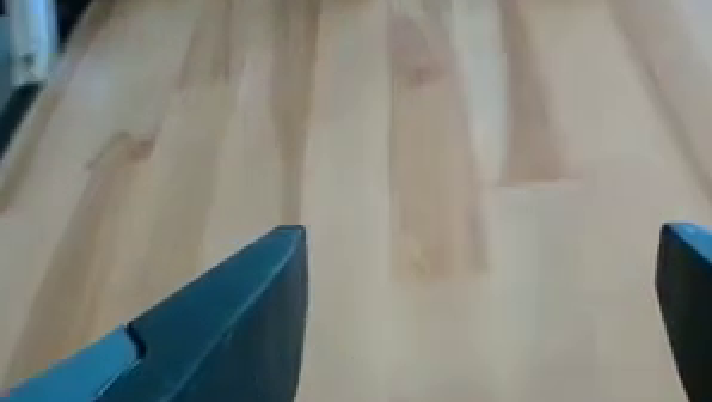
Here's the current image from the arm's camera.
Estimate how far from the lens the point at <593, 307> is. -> 0.301 m.
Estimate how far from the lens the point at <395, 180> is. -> 0.379 m.
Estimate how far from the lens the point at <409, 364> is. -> 0.304 m.
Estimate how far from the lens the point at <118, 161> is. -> 0.445 m.
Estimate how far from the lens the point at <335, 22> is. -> 0.501 m.
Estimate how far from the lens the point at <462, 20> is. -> 0.469 m.
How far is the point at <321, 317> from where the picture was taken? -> 0.331 m.
